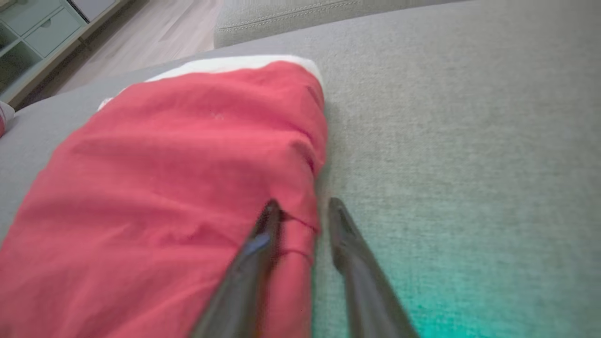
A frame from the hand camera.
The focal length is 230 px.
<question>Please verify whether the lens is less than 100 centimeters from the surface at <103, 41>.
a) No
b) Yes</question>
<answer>a</answer>
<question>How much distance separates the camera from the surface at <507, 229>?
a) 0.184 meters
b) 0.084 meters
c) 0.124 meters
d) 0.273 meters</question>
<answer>b</answer>
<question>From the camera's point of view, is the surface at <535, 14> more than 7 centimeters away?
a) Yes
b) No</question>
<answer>a</answer>
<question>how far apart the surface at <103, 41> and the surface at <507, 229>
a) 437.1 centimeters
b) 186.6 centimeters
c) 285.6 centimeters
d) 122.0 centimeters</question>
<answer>c</answer>
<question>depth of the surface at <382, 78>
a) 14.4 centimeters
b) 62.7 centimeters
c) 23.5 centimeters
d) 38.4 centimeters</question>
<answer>a</answer>
